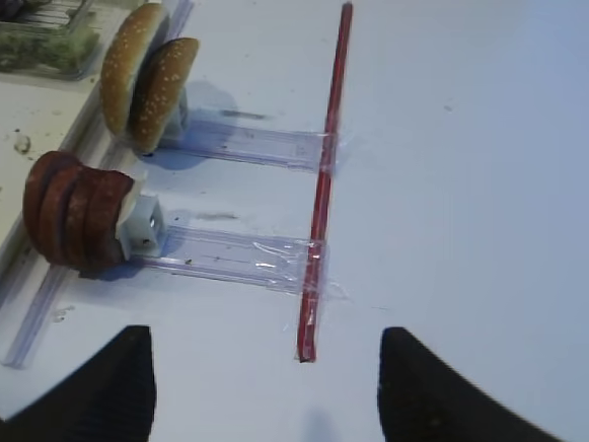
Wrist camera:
Does aligning the hand with the red strip involve moving right? Answer: Yes
What is the projected distance from the fingertips to the red strip along the approach direction? In mm, please. Answer: 155 mm
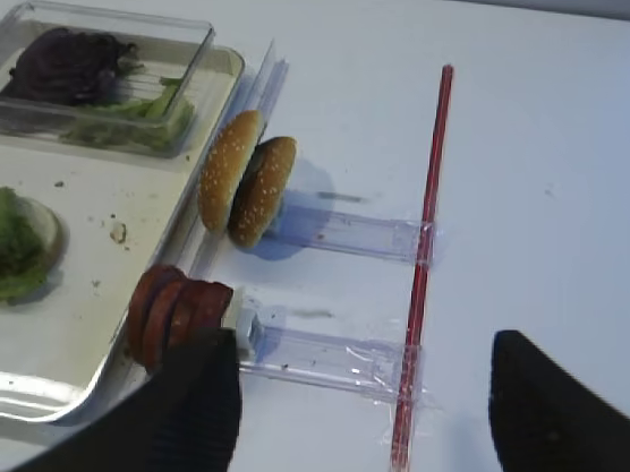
Does aligning the hand with the red strip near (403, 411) involve moving right? Answer: Yes
What is the projected distance from the fingertips to the red strip along the approach direction? In mm, please. Answer: 193 mm
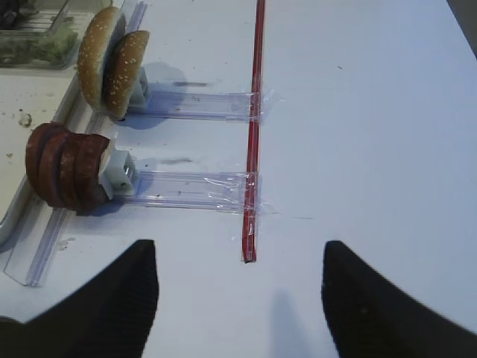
What is the projected distance from the fingertips to the red strip along the approach direction? In mm, please. Answer: 156 mm
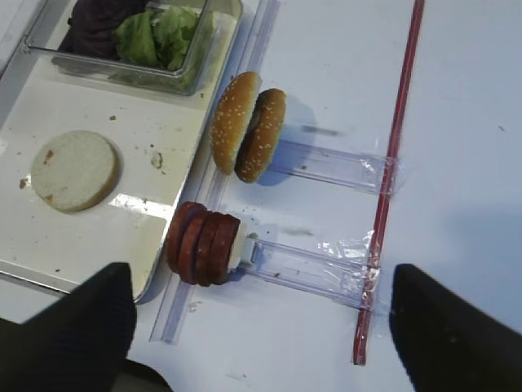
What is the projected distance from the fingertips to the red strip along the approach direction? In mm, please. Answer: 251 mm
